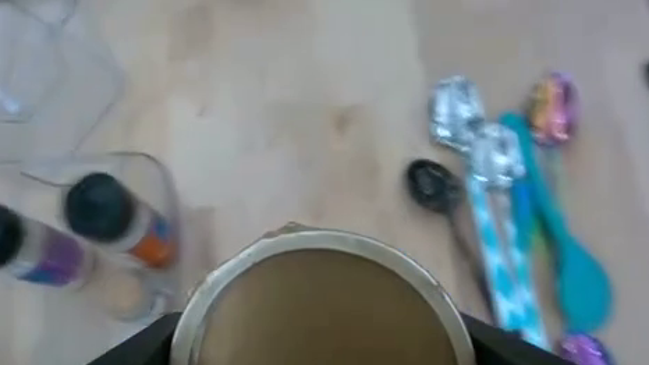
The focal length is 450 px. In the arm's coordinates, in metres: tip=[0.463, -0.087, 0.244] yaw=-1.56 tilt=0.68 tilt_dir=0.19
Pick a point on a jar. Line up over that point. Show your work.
Jar: pixel (321, 361)
Where the gripper would land: (307, 325)
Error right in the picture ≈ 0.004 m
Error up in the picture ≈ -0.010 m
Picture right, in the arm's axes = (cos(yaw), sin(yaw)) = (cos(-1.56), sin(-1.56)) = (0.011, -1.000)
Picture up, in the arm's axes = (-sin(yaw), cos(yaw)) = (1.000, 0.011)
Move = error right × picture right + error up × picture up = 0.004 × (0.011, -1.000) + (-0.010) × (1.000, 0.011) = (-0.010, -0.004) m
New position = tip + move = (0.463, -0.087) + (-0.010, -0.004) = (0.453, -0.091) m
Distance to move = √((-0.010)² + (-0.004)²) = 0.011 m
Lined up before moving (within 0.02 m)? 0.011 < 0.02, so yes
